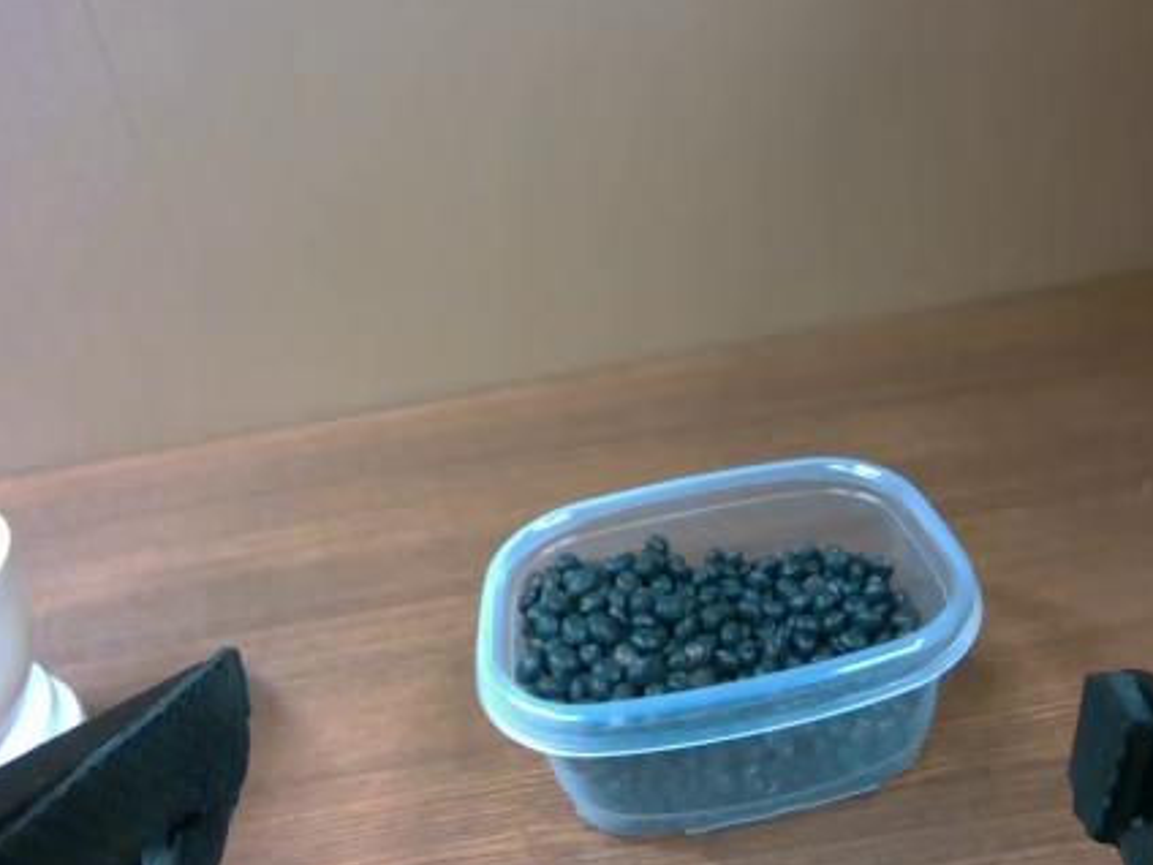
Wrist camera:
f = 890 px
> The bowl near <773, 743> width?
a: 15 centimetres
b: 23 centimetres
a: 15 centimetres
